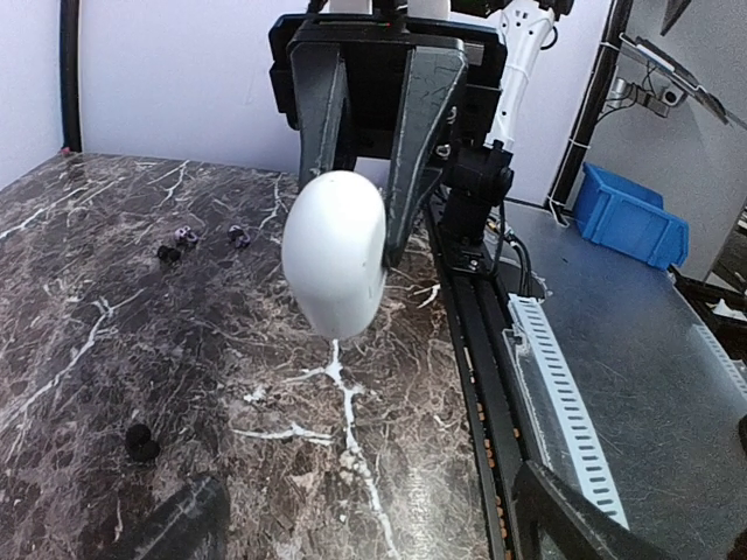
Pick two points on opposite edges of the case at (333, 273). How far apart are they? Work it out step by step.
True size ~ 5.0 cm
Edges: (333, 172), (333, 338)
Size in pixels = 338 - 172 = 166 px
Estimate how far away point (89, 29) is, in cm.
54.5
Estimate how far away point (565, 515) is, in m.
0.064
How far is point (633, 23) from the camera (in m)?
0.567
